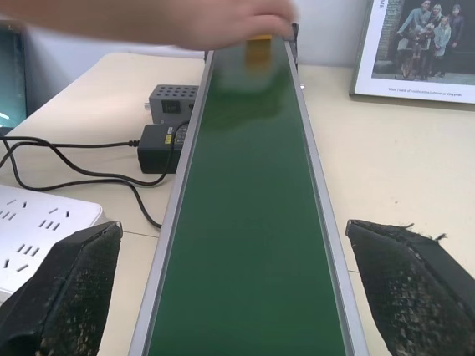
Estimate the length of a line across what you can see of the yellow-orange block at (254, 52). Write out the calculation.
Physical size ≈ 3.0 cm
Edge pixels: (245, 52), (270, 53)
Size in the image = √((270 - 245)² + (53 - 52)²) = 25 px
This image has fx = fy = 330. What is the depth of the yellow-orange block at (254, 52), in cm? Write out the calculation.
Depth = focal length · physical size / size in the image = 330 · 3.0 / 25 = 39.6 cm
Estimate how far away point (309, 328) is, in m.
0.15
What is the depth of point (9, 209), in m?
0.28
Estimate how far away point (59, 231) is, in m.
0.26
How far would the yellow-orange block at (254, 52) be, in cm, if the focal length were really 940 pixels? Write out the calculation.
Depth = focal length · physical size / size in the image = 940 · 3.0 / 25 = 112.8 cm
